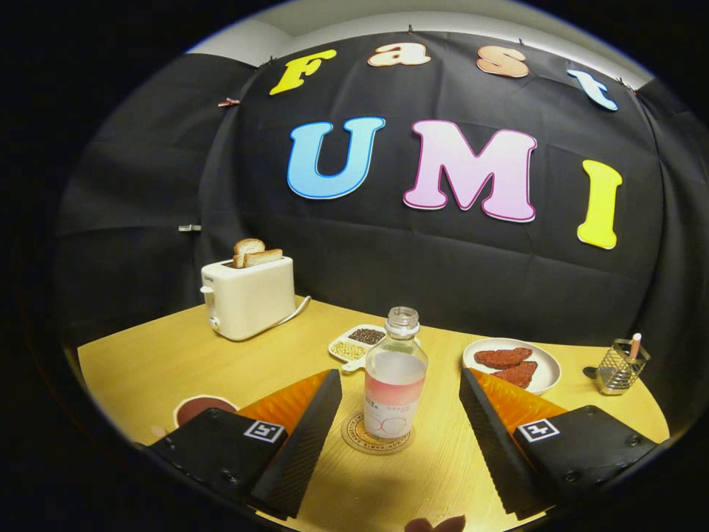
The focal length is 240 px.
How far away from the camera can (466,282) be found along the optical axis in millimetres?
559

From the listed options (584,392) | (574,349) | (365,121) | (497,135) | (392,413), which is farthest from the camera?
(365,121)

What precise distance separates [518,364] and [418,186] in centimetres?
52.7

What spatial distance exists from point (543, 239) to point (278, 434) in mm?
654

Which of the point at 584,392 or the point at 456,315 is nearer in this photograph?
the point at 584,392

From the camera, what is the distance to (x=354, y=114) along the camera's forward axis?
62.4cm

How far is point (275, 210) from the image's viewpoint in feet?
2.568

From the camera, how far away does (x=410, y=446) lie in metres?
0.187

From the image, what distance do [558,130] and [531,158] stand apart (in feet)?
0.573

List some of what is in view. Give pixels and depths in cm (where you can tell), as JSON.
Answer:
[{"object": "bottle", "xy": [394, 377], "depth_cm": 17.0}, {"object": "wooden table", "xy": [148, 362]}]

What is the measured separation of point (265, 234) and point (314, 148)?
0.372 metres

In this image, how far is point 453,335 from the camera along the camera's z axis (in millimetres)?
515

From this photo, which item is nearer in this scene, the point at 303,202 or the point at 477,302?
the point at 477,302

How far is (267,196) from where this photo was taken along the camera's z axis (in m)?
0.794

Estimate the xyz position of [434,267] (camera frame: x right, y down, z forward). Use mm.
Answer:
(201, 2, 587)

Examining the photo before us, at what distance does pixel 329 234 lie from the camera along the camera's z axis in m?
0.700

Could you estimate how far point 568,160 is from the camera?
398mm

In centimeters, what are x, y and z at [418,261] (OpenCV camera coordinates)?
(16.2, -1.3, 60.2)
